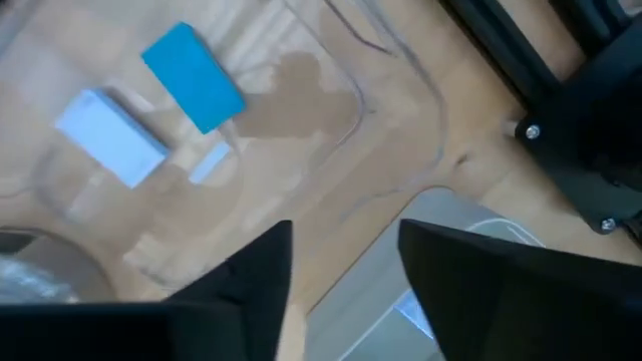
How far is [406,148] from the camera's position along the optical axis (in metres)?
0.25

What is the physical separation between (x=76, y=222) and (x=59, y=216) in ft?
0.04

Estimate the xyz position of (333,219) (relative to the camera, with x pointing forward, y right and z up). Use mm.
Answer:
(263, 11, -32)

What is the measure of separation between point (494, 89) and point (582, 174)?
92 mm

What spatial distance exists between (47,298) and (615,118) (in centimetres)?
40.2

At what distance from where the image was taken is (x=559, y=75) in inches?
9.26

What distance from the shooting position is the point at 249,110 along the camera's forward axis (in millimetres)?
232

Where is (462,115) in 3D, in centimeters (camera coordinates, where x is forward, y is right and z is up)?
(24.4, 10.8, 4.8)

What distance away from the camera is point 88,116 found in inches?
8.18

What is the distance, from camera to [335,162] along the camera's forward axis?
24.8 centimetres

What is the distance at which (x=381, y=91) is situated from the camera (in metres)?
0.23

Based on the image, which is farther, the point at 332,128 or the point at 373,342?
the point at 373,342

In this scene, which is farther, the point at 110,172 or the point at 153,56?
the point at 110,172

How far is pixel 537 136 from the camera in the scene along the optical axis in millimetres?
231

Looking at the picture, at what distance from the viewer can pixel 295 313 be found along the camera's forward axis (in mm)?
288

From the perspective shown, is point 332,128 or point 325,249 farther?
point 325,249

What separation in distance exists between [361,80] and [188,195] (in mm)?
155
